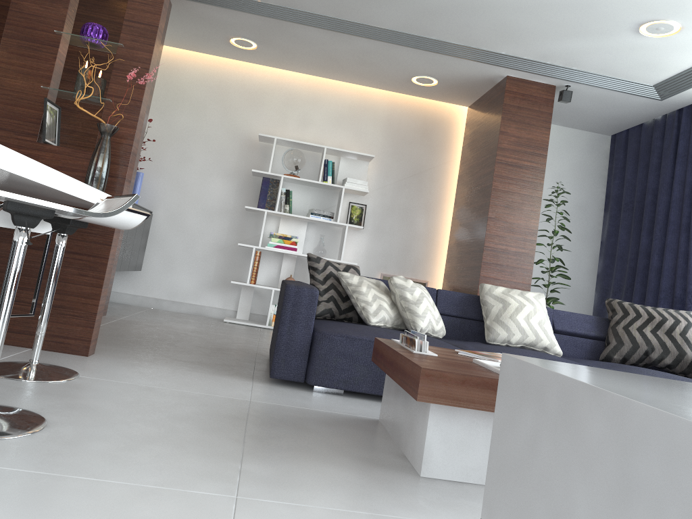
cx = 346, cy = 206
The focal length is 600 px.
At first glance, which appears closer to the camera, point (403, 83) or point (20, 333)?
point (20, 333)

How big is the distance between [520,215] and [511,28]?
1600 millimetres

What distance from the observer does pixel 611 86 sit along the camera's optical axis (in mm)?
5064

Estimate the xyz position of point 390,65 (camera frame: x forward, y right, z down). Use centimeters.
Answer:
(544, 41, -129)

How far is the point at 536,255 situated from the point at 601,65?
2180mm

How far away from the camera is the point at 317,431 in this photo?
2191 mm

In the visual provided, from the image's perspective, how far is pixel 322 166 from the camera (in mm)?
5795

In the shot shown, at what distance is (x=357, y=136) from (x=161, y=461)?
484cm

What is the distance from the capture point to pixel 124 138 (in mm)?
2989

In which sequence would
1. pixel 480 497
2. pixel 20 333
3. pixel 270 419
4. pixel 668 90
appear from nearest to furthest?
pixel 480 497, pixel 270 419, pixel 20 333, pixel 668 90

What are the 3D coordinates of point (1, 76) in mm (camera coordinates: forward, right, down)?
(2945, -1702, -639)

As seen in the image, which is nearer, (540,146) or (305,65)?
(540,146)

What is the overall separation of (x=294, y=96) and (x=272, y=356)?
367cm

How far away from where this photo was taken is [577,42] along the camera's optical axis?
4.39m

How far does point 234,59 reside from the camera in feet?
20.1

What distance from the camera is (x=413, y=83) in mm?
5819

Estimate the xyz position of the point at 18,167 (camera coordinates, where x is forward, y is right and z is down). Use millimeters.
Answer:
(1692, -928, -109)

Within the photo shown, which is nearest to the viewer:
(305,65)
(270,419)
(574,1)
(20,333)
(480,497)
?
(480,497)

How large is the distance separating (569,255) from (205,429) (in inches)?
200

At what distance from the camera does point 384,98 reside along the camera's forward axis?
6.27 meters

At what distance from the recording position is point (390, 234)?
613 cm

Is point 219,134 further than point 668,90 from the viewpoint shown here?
Yes

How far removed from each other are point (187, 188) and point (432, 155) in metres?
2.53
